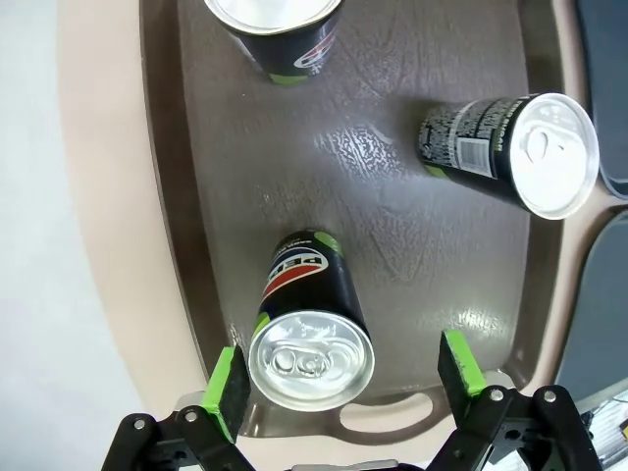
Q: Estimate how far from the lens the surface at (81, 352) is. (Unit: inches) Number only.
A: 11.3
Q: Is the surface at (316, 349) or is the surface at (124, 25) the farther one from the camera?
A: surface at (124, 25)
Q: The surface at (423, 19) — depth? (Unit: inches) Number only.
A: 8.3
